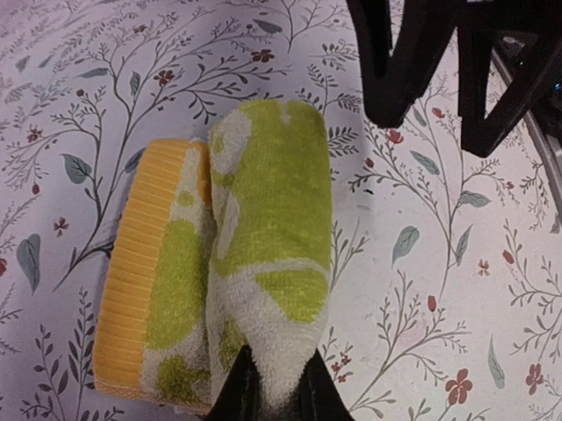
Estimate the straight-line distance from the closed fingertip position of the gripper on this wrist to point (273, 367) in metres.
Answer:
0.022

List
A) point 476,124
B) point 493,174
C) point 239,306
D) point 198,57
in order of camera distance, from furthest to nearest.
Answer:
point 198,57
point 493,174
point 476,124
point 239,306

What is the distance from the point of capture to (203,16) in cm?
23.8

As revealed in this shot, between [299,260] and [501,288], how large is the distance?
13.8 centimetres

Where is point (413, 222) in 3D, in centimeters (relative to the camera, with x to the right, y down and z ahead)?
(7.4, 0.9, 15.3)

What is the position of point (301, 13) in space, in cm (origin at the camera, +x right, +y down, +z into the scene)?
(2.2, -18.9, 25.2)

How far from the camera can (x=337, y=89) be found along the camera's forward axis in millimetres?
198

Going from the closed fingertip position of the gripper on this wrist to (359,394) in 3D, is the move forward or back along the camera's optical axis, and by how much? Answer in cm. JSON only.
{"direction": "forward", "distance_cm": 1.7}

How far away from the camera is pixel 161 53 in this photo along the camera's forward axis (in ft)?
0.674

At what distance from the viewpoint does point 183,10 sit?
0.242 meters

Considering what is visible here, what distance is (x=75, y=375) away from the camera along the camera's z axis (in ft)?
0.331

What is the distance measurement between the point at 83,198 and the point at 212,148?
0.280 ft

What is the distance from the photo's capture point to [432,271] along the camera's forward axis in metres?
0.141

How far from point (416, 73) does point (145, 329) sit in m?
0.126

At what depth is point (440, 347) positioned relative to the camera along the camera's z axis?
122 mm

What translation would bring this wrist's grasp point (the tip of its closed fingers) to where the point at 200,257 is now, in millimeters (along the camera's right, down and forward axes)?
(-32, -31, 23)

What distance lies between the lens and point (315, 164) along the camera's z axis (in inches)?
4.37

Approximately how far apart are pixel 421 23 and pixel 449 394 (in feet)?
0.511

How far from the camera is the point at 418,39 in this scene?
0.066 metres

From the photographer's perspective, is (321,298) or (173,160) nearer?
(321,298)

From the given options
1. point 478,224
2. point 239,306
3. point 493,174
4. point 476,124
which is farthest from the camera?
point 493,174

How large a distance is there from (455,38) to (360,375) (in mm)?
358

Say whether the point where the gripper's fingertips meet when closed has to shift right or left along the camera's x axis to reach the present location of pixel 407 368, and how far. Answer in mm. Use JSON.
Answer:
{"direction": "right", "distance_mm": 60}

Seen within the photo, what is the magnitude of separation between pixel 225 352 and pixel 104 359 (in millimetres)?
50

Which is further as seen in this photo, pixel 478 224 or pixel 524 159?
pixel 524 159

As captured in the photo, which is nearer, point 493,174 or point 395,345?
point 395,345

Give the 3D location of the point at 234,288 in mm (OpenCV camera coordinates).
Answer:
(-13, 25, 87)
